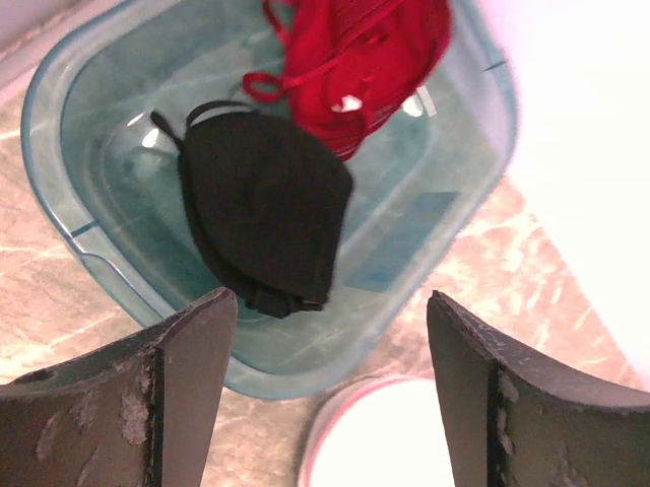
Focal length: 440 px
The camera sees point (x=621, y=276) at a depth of 55 cm.
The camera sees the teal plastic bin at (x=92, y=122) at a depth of 29 cm.
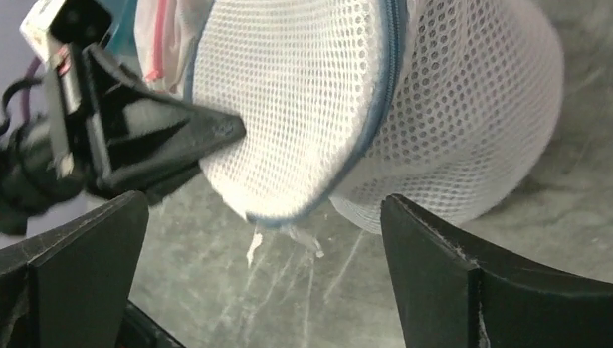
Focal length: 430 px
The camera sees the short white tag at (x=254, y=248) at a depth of 40 cm.
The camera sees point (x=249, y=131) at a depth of 24 cm.
